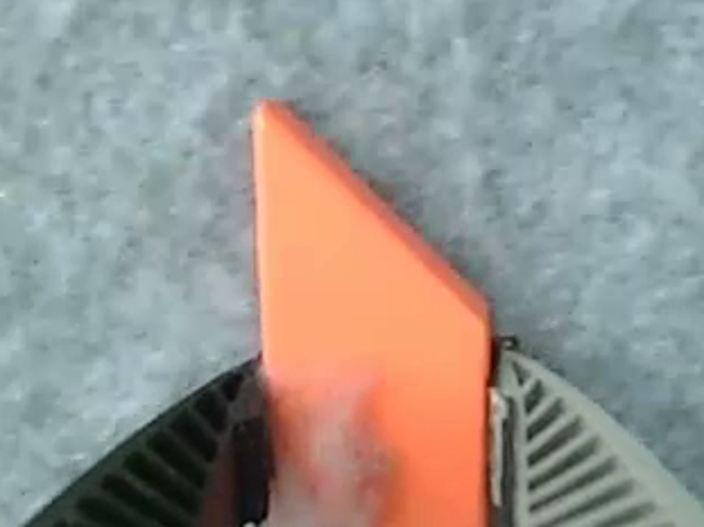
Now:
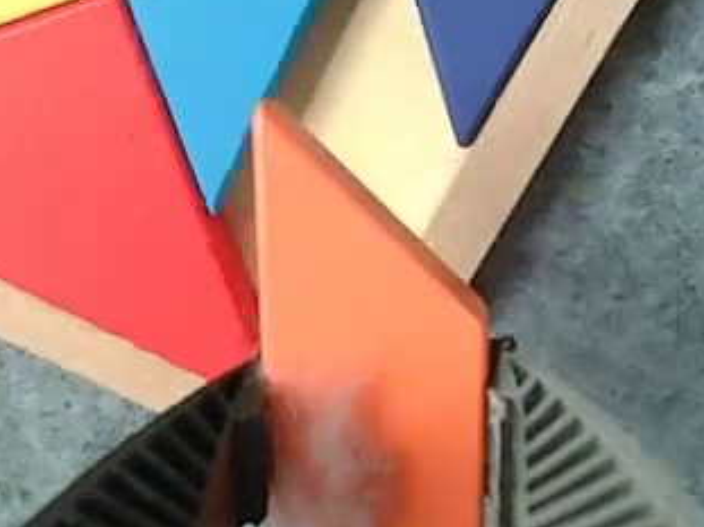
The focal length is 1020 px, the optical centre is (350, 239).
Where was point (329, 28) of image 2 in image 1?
out of view
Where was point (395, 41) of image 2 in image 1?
out of view
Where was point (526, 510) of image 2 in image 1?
on the gripper
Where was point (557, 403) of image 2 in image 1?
on the gripper
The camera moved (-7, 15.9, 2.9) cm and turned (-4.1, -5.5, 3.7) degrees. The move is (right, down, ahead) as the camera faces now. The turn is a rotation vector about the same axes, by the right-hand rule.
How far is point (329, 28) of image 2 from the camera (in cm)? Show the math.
Match in image 1: out of view, so can't triangulate
Depth ≈ 14.6 cm
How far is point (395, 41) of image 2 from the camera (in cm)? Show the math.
Match in image 1: out of view, so can't triangulate
Depth ≈ 14.6 cm
